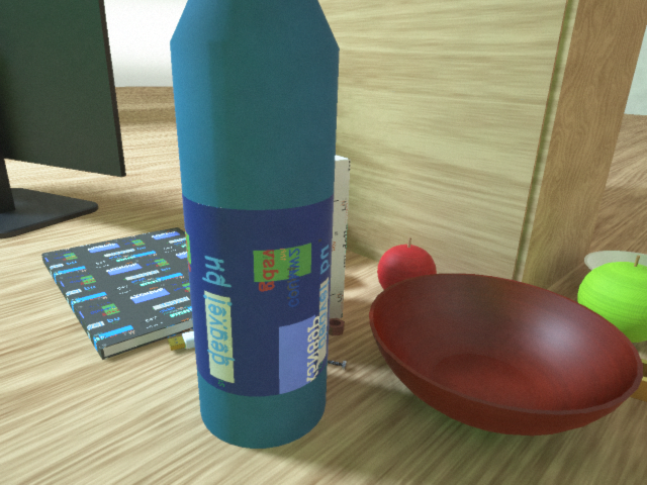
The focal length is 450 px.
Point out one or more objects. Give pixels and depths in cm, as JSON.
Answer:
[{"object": "book", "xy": [126, 289], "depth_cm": 45.3}, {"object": "bowl", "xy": [503, 353], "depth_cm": 37.8}]

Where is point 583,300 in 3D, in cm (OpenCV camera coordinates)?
(23.5, 5.2, 41.0)

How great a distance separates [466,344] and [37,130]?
60.2 centimetres

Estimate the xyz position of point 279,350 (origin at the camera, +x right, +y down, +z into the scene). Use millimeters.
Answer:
(-25, 62, 260)

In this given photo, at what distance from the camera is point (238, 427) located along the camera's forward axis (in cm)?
27.8

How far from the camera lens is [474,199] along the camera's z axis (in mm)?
452

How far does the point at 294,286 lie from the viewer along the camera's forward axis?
25.0 centimetres

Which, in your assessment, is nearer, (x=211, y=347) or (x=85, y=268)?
(x=211, y=347)

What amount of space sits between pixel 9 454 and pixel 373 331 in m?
0.24

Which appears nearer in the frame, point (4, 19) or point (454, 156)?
point (454, 156)

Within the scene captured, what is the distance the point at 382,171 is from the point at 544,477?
0.35m

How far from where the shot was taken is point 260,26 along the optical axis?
20.1 cm

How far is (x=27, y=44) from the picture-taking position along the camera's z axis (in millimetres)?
569

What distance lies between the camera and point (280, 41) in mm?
203

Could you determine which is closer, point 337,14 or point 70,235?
point 337,14

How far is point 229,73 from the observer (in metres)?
0.20

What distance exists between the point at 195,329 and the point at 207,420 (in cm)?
6.4

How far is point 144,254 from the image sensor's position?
0.54 metres
